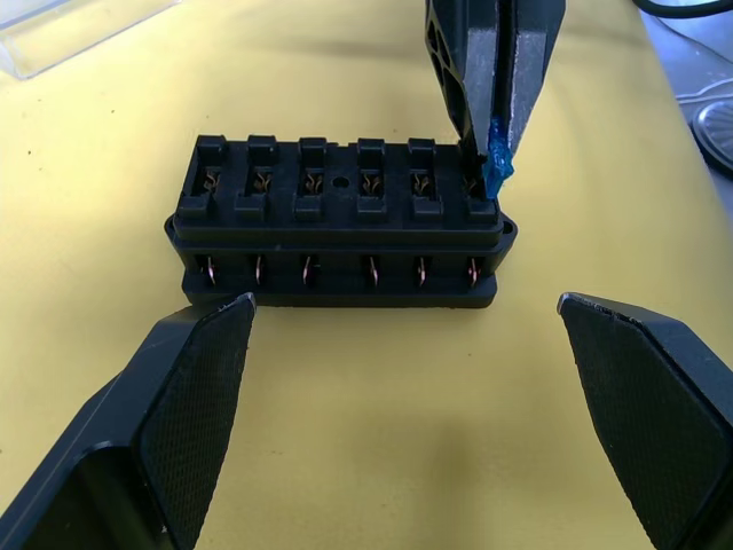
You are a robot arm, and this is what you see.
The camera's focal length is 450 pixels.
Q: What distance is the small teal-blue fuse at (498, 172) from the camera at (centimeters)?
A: Depth: 11.6 centimeters.
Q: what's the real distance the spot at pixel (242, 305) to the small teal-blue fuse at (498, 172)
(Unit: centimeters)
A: 7.2 centimeters or so.
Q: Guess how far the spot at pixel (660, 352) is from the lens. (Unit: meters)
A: 0.069 meters.
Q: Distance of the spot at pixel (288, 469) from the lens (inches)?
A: Close to 4.5 inches.
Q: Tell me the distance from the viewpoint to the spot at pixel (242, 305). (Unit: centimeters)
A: The camera is 9.4 centimeters from the spot at pixel (242, 305).
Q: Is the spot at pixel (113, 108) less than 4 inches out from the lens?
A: Nope.
